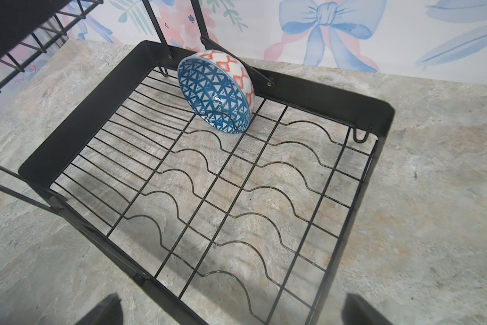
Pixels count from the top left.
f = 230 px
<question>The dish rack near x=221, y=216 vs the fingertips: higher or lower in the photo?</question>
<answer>higher</answer>
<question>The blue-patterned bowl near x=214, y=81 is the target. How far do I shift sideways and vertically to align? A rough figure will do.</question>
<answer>2 cm left; 5 cm up</answer>
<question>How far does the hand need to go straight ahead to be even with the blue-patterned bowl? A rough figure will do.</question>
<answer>31 cm</answer>
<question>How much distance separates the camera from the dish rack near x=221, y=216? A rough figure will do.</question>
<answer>30 cm</answer>
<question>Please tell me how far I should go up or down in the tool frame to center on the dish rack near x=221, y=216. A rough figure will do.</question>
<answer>9 cm down</answer>
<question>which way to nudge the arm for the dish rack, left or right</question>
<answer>left</answer>
